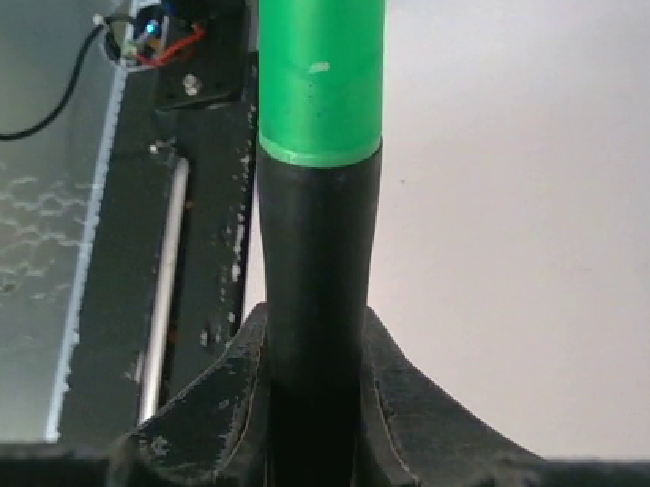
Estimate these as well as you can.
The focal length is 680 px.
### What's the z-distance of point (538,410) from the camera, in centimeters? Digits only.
33.9

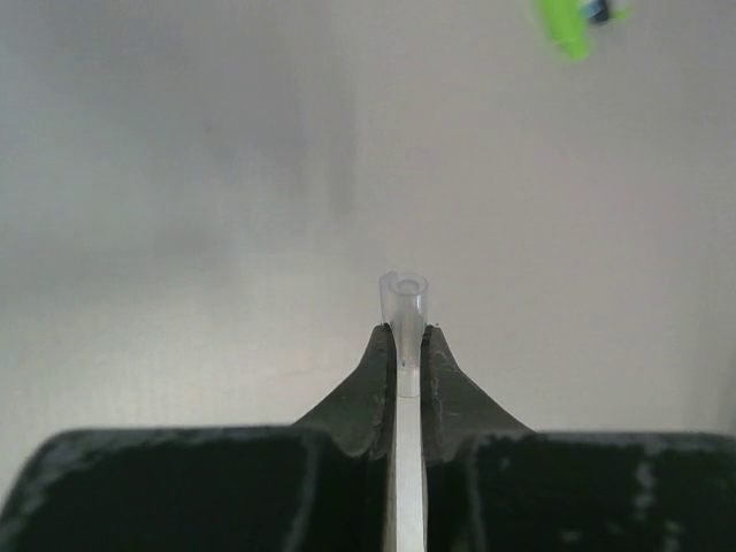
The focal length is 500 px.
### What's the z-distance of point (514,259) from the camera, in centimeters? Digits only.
23.4

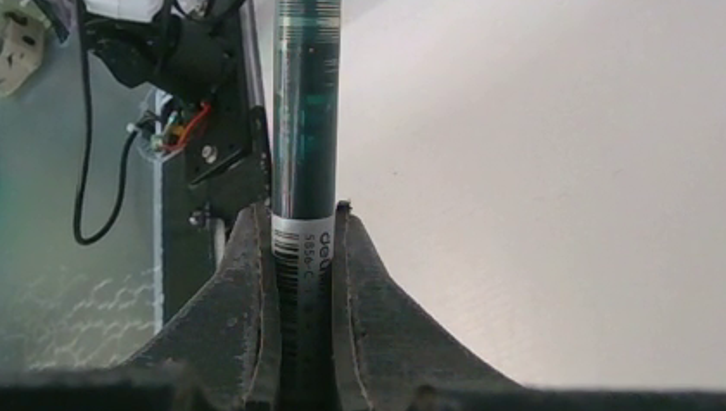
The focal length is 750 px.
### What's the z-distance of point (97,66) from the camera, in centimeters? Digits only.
80.6

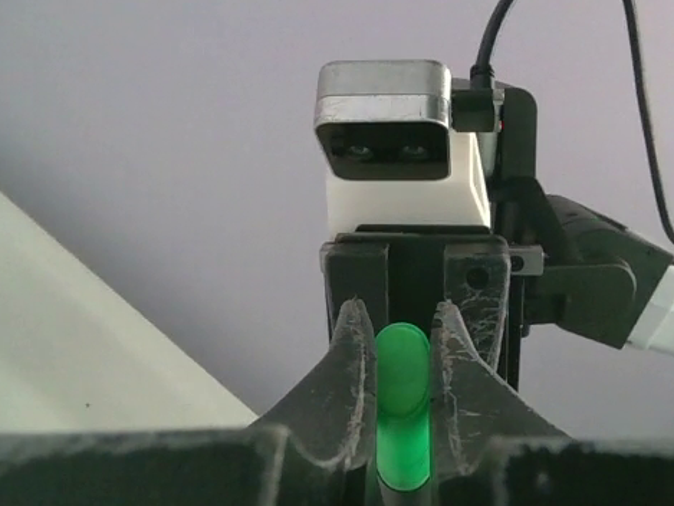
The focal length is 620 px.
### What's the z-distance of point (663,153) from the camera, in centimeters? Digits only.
64.5

